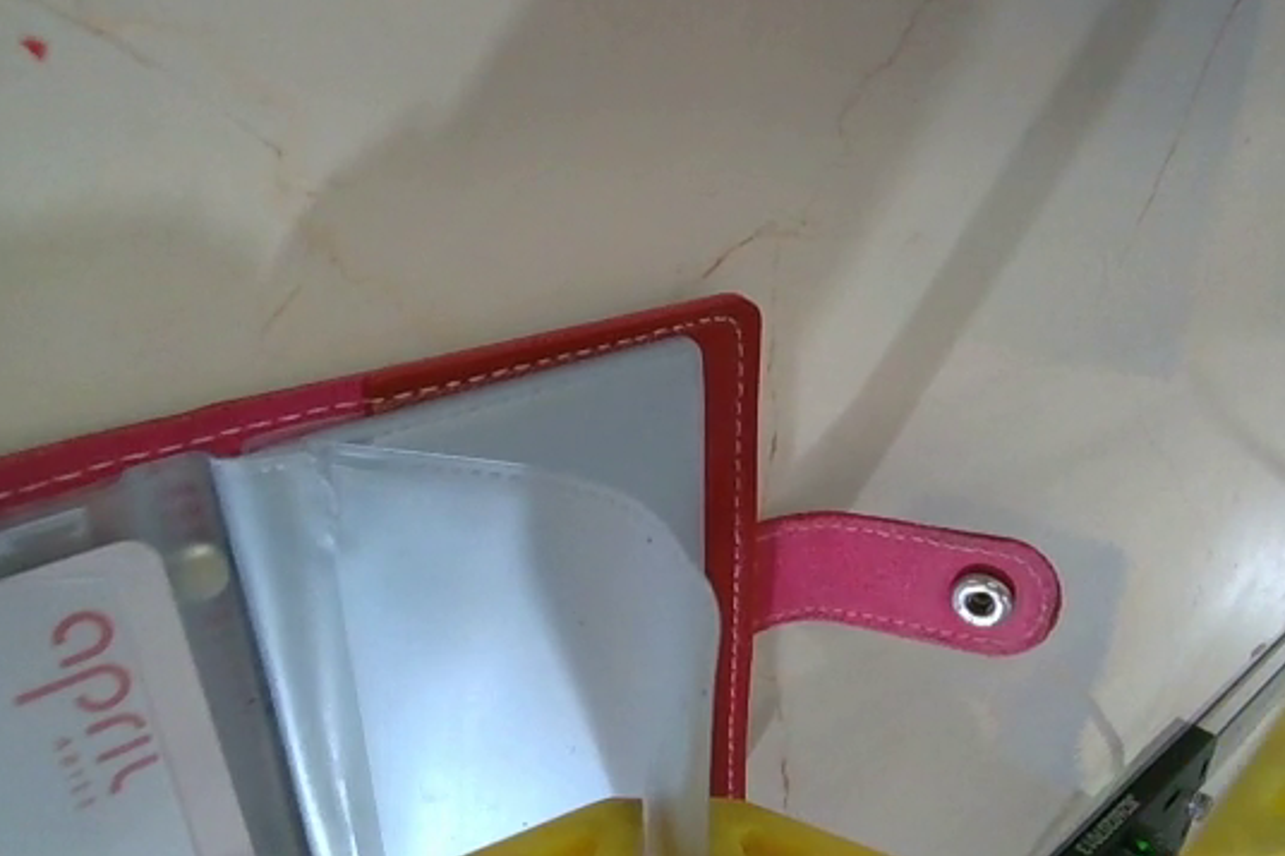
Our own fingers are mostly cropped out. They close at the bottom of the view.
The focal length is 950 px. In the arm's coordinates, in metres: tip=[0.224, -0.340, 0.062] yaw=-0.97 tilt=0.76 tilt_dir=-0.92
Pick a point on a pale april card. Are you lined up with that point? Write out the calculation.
Pale april card: at (53, 739)
Going straight down, the gripper lands at: (488, 707)
Offset right in the image: about -0.043 m
Offset up in the image: about 0.016 m, ignoring height (the point only appears below the landing spot because of the viewpoint)
Image right, in the arm's axes = (cos(yaw), sin(yaw)) = (cos(-0.97), sin(-0.97)) = (0.565, -0.825)
Image up, in the arm's axes = (-sin(yaw), cos(yaw)) = (0.825, 0.565)
Move = offset right * image right + offset up * image up = -0.043 * (0.565, -0.825) + 0.016 * (0.825, 0.565) = (-0.011, 0.045) m
New position = tip + move = (0.224, -0.340) + (-0.011, 0.045) = (0.213, -0.295) m
Length of the move = sqrt((-0.011)^2 + 0.045^2) = 0.046 m
Lined up (within 0.02 m)? 0.046 >= 0.02, so no
